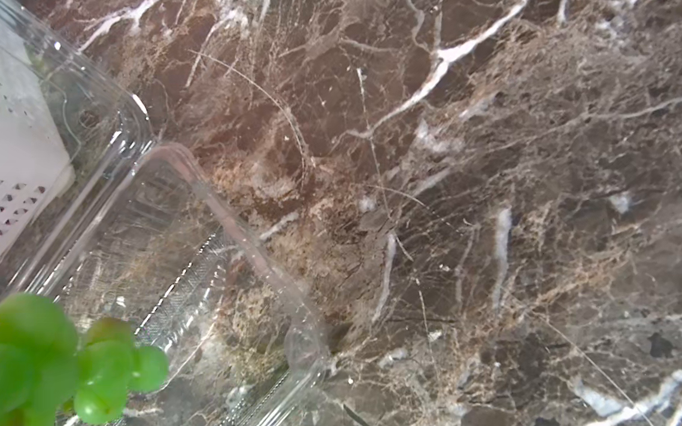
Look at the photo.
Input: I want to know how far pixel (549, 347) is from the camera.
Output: 16.1 centimeters
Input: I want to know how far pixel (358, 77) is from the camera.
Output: 22.9 centimeters
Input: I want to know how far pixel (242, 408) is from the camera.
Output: 20.5 centimeters
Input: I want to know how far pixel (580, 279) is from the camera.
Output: 16.4 centimeters
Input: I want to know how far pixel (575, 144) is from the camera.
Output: 17.9 centimeters
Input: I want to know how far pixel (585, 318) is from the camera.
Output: 15.9 centimeters
